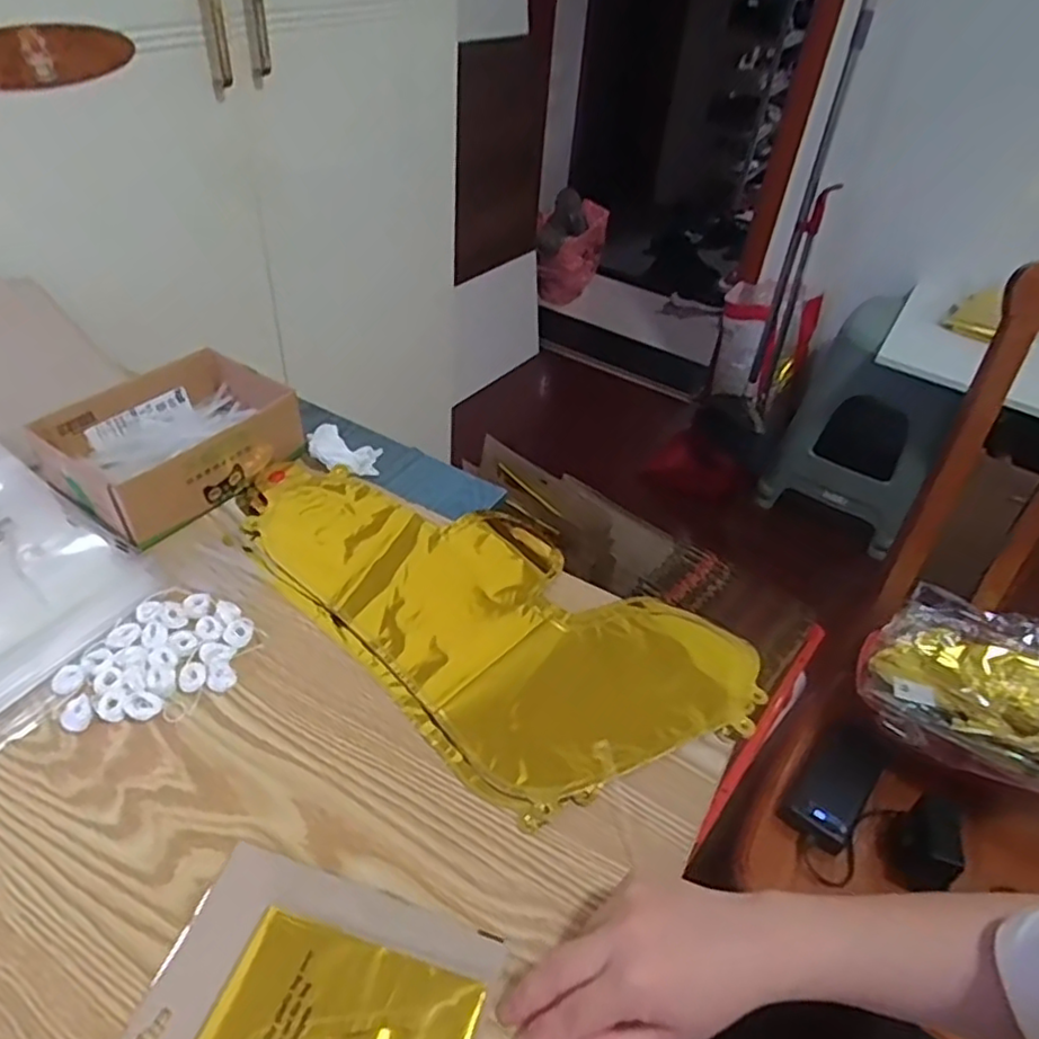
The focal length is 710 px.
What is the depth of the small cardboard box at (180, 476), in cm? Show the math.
Edge pixels: (58, 490), (292, 390)
Actual span ≈ 22.8 cm
Span in pixels = √((292 − 58)² + (490 − 390)²) = 254 px
Distance = focal length × actual span / span in pixels = 710 × 22.8 / 254 = 63.7 cm
